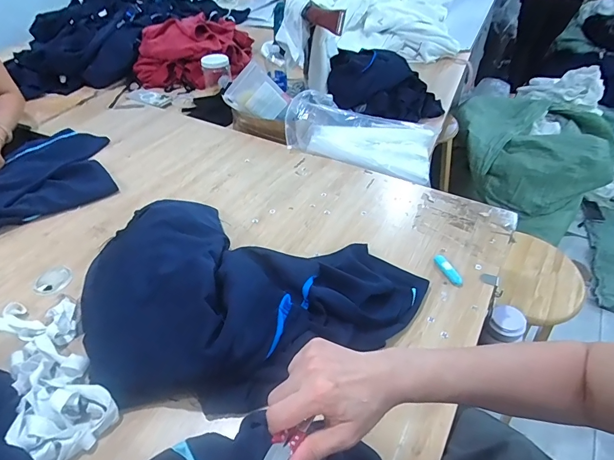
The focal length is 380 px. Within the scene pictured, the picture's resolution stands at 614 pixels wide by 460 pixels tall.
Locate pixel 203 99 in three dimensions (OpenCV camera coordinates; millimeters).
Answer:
(-347, -441, 1269)

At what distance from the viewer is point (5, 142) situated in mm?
982

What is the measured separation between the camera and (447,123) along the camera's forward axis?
4.236 ft

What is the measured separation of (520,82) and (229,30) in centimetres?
183.7

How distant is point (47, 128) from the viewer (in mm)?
1190

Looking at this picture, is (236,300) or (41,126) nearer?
(236,300)

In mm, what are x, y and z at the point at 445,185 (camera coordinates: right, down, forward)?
(558, -178, 1520)

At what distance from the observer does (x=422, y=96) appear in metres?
1.108

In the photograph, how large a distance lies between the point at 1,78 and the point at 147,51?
1.499 feet

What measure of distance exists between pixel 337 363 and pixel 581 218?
71.71 inches

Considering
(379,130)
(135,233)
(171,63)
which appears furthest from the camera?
(171,63)

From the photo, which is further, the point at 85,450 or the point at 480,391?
the point at 85,450

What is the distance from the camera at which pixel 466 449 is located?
1.537 feet

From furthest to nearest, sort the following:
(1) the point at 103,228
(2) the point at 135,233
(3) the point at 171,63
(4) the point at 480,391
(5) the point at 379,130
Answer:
(3) the point at 171,63, (5) the point at 379,130, (1) the point at 103,228, (2) the point at 135,233, (4) the point at 480,391

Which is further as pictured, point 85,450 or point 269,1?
point 269,1

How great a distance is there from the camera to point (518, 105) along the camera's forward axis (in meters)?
1.700

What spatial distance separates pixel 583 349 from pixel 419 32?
133.7 centimetres

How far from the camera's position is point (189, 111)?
1.237 metres

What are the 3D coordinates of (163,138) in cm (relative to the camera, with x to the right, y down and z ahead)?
(-38.4, -24.4, 100.8)

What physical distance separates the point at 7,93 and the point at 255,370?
1.105 meters

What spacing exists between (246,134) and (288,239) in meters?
0.405

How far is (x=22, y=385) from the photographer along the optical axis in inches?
20.37

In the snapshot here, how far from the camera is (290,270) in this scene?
627 millimetres
